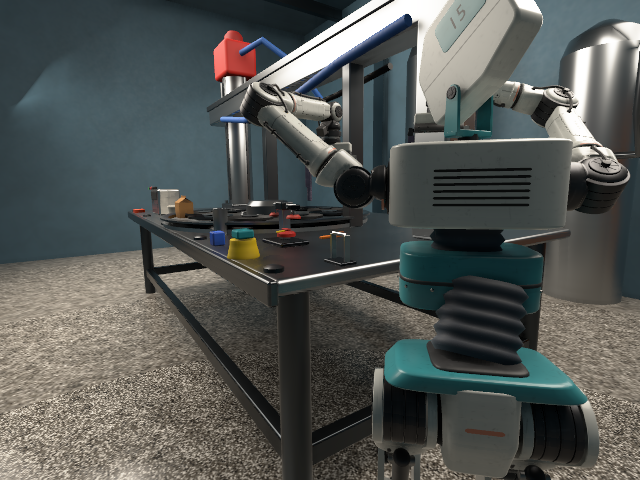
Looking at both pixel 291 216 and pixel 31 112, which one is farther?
pixel 31 112

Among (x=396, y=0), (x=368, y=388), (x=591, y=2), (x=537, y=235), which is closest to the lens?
(x=396, y=0)

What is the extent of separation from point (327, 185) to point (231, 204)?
9.621ft

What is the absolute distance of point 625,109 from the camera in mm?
2894

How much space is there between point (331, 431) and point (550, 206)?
3.221 ft

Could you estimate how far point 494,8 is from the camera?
0.645 metres

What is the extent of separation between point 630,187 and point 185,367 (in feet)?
12.415

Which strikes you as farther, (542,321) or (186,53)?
(186,53)

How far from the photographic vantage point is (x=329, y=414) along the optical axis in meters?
1.693

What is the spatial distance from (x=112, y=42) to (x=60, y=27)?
66.7cm

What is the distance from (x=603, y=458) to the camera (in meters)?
1.403

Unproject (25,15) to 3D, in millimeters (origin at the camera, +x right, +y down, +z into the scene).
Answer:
(-4181, -3187, 5011)

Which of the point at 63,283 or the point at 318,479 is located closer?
the point at 318,479

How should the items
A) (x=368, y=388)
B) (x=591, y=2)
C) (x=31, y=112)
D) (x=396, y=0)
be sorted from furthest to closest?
(x=31, y=112)
(x=591, y=2)
(x=368, y=388)
(x=396, y=0)

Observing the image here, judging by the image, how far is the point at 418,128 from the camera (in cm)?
97.7

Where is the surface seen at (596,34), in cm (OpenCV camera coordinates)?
(229.6, -170.6, 293.0)

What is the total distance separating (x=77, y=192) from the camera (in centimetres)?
559.5

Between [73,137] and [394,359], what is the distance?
6.486 meters

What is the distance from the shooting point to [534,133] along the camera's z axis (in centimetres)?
389.1

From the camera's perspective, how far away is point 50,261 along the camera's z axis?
5.331m

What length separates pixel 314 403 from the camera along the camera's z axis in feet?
5.838

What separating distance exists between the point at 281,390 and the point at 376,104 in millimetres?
5261

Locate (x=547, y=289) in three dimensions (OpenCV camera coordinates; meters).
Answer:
(2.220, 0.483, 3.445)
